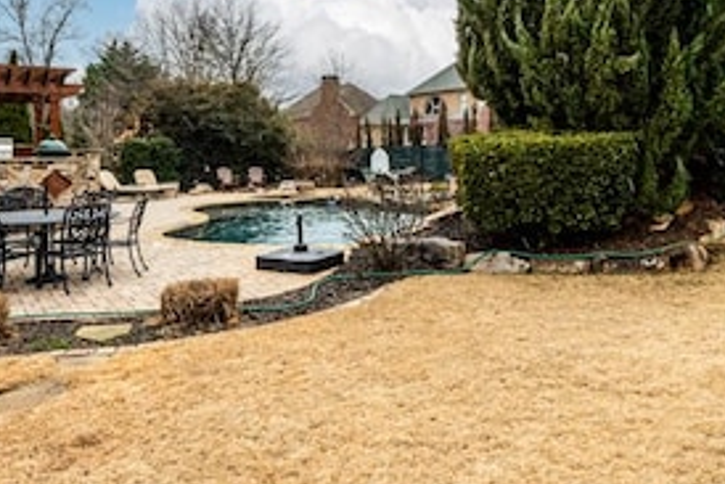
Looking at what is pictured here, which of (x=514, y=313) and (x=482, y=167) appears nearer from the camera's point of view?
(x=514, y=313)

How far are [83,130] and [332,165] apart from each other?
12.1 m

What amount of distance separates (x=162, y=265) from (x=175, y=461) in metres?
6.97

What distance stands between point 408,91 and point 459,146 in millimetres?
47661

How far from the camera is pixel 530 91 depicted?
9168 mm

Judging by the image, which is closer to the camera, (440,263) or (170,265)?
(440,263)

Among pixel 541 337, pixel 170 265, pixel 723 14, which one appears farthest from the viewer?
pixel 170 265

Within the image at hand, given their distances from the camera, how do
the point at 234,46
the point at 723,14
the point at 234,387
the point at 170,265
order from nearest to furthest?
the point at 234,387 → the point at 723,14 → the point at 170,265 → the point at 234,46

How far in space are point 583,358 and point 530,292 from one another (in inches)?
86.7

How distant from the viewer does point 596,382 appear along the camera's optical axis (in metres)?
4.84

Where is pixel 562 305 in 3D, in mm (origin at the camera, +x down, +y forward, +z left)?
(548, 7000, -1813)

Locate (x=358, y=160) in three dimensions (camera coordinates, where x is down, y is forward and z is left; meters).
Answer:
(-3.16, 28.97, 0.09)

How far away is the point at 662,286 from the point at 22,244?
8166 mm

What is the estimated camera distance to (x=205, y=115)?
25318 mm

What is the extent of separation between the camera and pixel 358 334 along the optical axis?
626 cm

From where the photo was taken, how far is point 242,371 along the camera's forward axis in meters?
5.37

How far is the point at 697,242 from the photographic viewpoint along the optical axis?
8.72 meters

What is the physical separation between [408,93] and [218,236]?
4227cm

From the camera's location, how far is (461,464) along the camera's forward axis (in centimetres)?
373

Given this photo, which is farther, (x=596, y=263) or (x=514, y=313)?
(x=596, y=263)

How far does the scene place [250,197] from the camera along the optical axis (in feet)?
74.9

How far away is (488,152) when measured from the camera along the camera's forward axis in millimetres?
8708

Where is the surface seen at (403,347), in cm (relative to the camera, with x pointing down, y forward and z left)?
(75, 582, -32)
